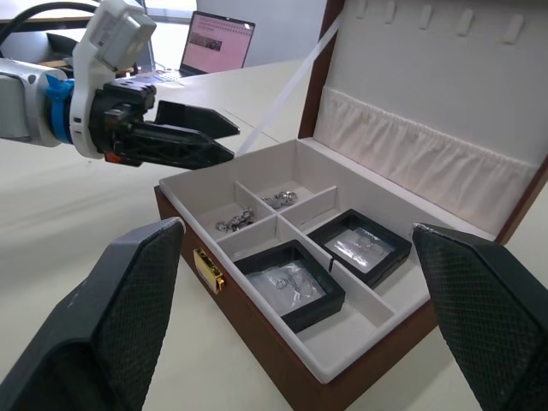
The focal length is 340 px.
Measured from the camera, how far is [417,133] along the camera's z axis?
11.40 inches

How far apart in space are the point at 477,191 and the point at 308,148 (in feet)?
0.54

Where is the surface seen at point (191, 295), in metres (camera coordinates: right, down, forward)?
(-0.066, 0.075, 0.272)

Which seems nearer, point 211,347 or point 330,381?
point 330,381

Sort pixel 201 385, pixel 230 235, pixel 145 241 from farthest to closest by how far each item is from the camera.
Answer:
pixel 230 235 → pixel 201 385 → pixel 145 241

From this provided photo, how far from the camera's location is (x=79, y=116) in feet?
0.80

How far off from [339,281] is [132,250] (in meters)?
0.21

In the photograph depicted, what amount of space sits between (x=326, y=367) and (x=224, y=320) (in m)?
0.11

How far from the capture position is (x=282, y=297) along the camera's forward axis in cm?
25.5

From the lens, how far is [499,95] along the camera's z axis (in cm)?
23.8

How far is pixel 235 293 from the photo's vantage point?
0.724 ft

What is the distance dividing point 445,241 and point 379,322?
0.566 ft

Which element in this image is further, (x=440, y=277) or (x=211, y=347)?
(x=211, y=347)

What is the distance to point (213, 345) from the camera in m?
0.24

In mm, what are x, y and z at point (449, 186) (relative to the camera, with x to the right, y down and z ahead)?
(147, -15, 275)

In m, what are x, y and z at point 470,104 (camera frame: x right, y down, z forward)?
(0.152, -0.076, 0.254)

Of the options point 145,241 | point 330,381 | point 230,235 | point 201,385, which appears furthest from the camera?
point 230,235

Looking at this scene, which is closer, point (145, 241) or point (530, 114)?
point (145, 241)

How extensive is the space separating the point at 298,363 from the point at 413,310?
0.07 meters

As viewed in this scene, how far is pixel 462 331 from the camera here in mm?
79

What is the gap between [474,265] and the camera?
0.242 feet

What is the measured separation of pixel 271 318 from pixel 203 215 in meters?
0.17

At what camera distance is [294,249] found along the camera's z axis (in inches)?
11.19
